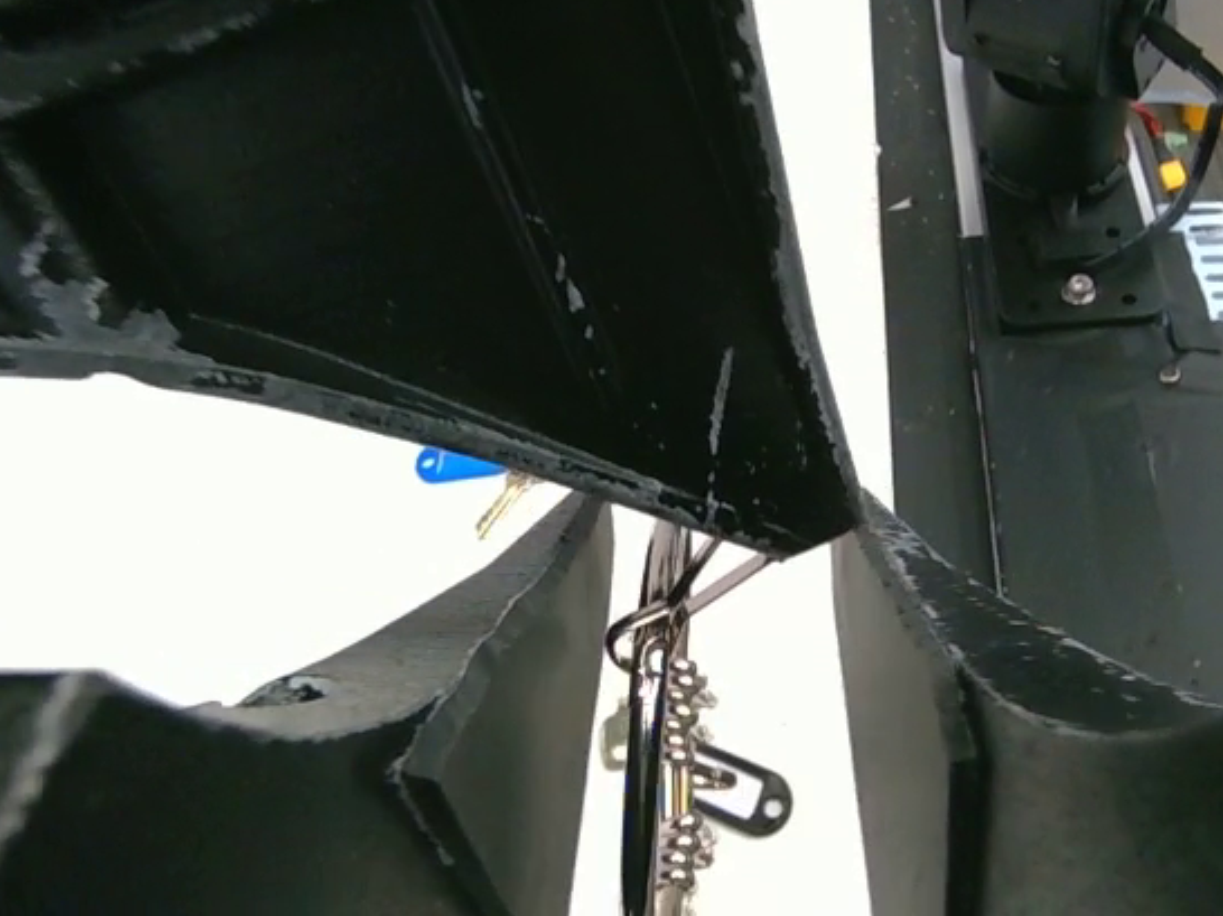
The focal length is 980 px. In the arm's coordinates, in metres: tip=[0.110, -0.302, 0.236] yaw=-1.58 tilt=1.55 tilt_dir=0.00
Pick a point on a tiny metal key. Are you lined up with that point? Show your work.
Tiny metal key: at (502, 502)
Spot straight below the gripper: (725, 509)
Gap right in the picture ≈ -0.136 m
Gap up in the picture ≈ 0.141 m
Picture right, in the arm's axes = (cos(yaw), sin(yaw)) = (cos(-1.58), sin(-1.58)) = (-0.009, -1.000)
Picture up, in the arm's axes = (-sin(yaw), cos(yaw)) = (1.000, -0.009)
Move = gap right × picture right + gap up × picture up = -0.136 × (-0.009, -1.000) + 0.141 × (1.000, -0.009) = (0.142, 0.135) m
New position = tip + move = (0.110, -0.302) + (0.142, 0.135) = (0.252, -0.167) m
Length of the move = √(0.142² + 0.135²) = 0.196 m
Lined up (within 0.02 m)? 0.196 ≥ 0.02, so no
